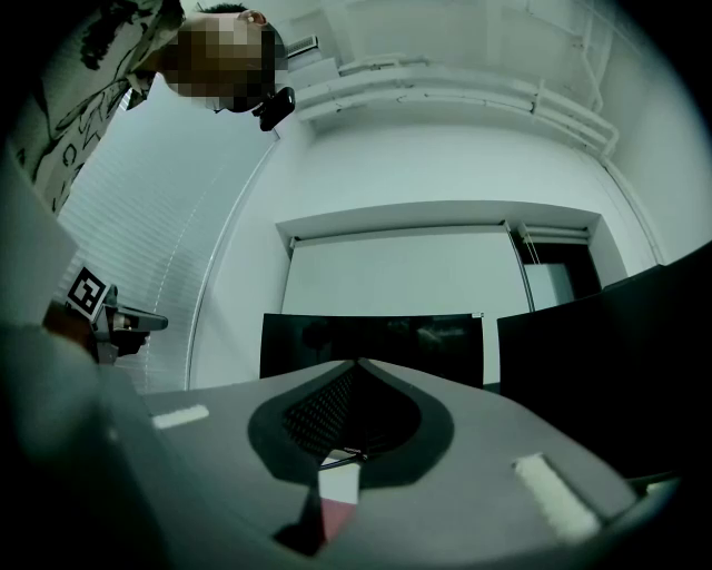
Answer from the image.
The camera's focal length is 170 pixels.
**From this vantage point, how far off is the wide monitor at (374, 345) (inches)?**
The depth is 15.2 in.

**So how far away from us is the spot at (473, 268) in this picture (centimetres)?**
It's 69.8 cm away.

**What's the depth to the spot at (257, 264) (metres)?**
Estimated at 0.782 m.

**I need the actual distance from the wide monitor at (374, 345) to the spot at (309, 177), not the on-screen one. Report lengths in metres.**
Roughly 1.120 m in a straight line.

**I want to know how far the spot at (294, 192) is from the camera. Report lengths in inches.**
Looks like 39.0 in.

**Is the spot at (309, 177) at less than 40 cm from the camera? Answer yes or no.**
No

